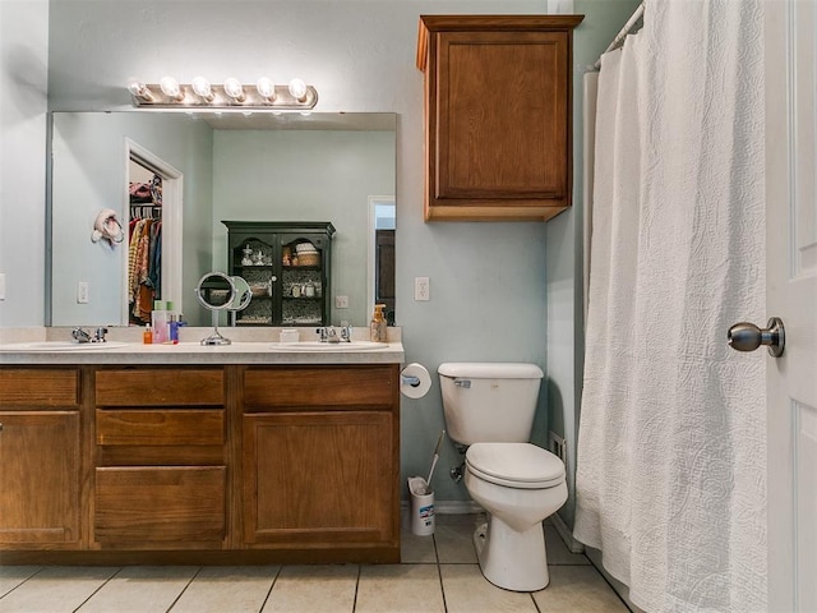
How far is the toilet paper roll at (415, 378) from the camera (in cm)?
201.0
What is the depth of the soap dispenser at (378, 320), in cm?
220.1
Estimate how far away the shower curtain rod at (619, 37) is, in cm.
162.0
